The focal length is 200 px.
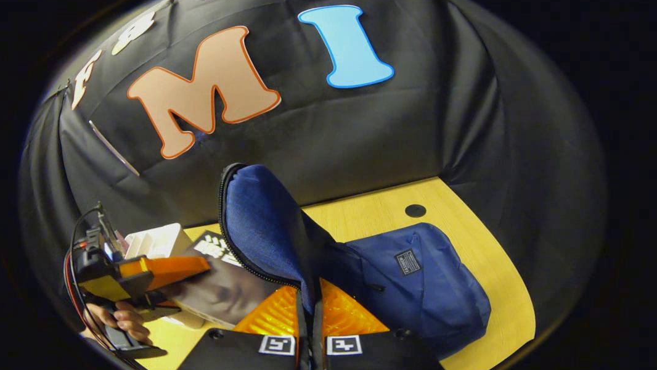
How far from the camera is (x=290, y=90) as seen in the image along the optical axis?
367 millimetres

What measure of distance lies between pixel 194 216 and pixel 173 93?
465 mm

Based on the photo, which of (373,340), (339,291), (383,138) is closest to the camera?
(373,340)

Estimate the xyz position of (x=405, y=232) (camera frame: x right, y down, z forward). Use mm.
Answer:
(150, 101, 350)

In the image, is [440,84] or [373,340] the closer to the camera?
[373,340]

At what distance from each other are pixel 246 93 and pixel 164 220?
609 mm

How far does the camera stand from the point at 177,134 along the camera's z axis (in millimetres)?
358

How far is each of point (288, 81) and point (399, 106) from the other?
0.823 feet

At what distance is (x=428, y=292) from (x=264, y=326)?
0.868 feet

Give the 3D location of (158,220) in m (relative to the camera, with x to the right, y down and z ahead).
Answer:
(-0.646, 0.138, 0.532)

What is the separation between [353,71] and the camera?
0.354 metres

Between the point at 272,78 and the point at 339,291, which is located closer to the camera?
the point at 339,291

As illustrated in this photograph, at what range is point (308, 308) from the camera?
8.9 cm

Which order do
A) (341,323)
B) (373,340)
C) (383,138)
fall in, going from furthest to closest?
(383,138) > (341,323) > (373,340)

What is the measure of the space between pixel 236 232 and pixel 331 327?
81 millimetres

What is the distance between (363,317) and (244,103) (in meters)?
0.446

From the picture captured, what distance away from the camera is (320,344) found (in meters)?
0.057

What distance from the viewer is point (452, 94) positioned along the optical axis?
0.376 m

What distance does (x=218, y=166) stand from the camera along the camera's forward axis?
447 millimetres

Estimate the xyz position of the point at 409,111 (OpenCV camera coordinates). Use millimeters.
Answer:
(194, -199, 413)

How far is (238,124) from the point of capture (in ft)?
1.282

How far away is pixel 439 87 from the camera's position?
37.3 cm

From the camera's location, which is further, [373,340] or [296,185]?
[296,185]
